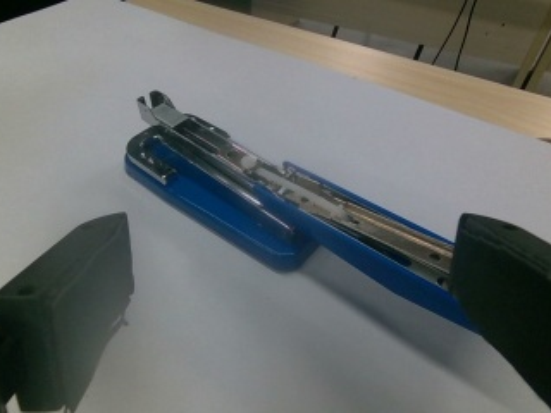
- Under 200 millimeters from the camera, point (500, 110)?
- nope
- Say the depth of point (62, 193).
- 218 millimeters
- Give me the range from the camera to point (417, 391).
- 143 millimeters
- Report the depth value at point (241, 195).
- 187 millimeters
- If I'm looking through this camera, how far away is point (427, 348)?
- 154 millimeters
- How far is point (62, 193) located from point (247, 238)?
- 122 millimeters
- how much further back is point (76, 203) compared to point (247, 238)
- 29 millimeters
